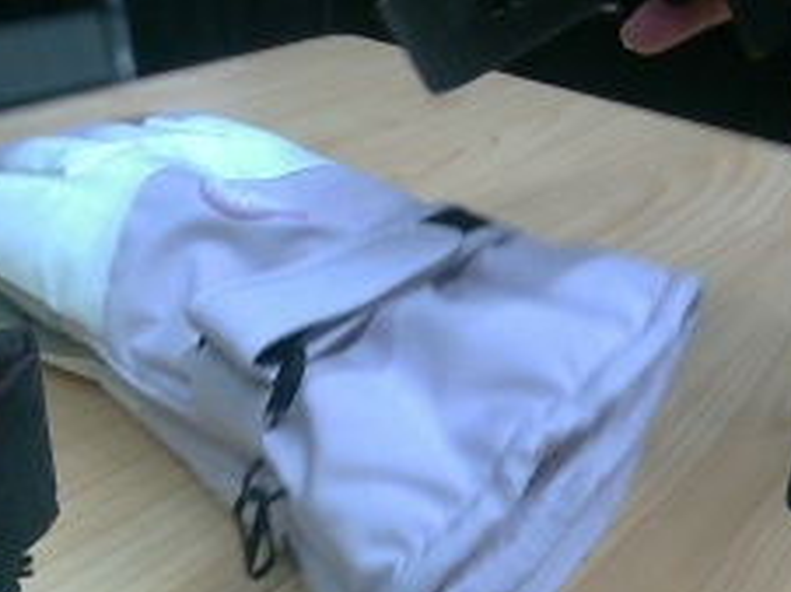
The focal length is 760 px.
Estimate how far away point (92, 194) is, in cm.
22.0
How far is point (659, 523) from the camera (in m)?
0.21
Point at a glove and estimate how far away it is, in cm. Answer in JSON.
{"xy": [393, 366], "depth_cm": 17.7}
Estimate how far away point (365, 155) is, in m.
0.43
